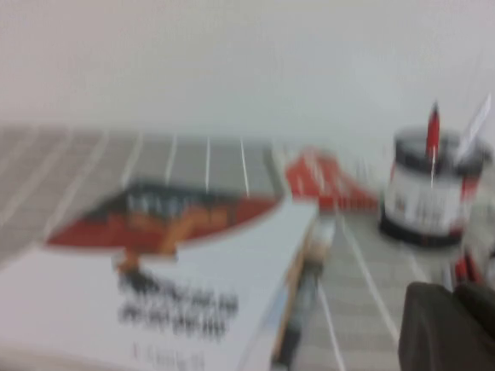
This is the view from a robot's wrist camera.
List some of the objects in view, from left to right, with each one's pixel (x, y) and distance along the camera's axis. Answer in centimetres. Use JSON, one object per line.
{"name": "red and white box", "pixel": [330, 179], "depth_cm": 60.3}
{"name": "red pen", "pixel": [433, 136], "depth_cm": 51.0}
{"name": "red pen", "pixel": [460, 269], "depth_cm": 45.5}
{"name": "white pen", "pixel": [468, 140], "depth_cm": 49.4}
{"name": "red pen", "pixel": [474, 274], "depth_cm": 44.9}

